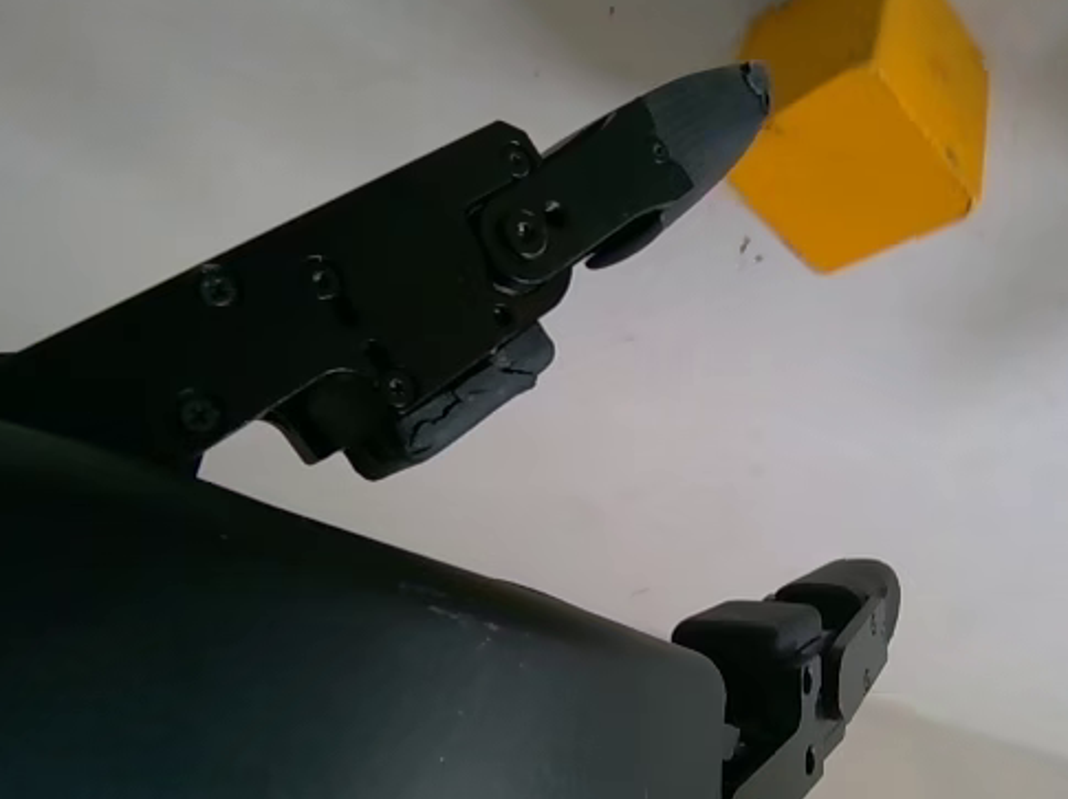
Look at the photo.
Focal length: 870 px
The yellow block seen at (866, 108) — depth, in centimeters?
~18.1 centimeters.
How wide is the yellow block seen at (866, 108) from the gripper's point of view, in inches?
~2.7 inches.
